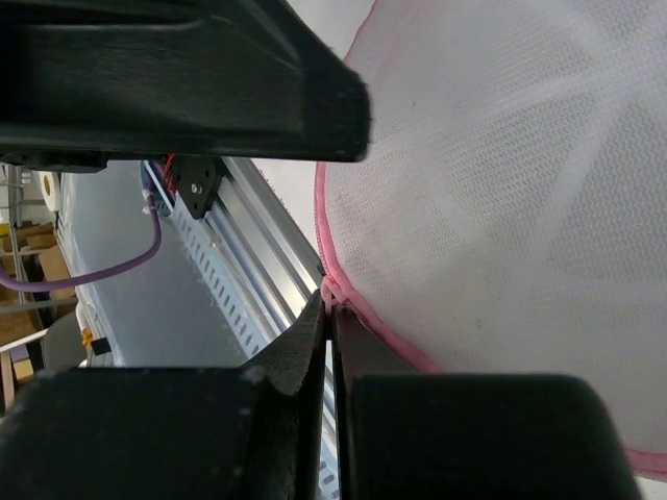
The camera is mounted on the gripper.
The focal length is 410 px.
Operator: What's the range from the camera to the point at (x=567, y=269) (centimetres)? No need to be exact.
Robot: 18
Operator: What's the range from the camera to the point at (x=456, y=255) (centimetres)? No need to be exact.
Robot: 21
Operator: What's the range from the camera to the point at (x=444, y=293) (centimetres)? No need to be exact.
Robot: 22
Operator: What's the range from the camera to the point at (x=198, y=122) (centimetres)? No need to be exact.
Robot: 7
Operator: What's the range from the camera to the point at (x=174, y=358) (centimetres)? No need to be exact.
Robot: 50
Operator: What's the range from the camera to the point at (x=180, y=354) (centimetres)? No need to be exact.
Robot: 49
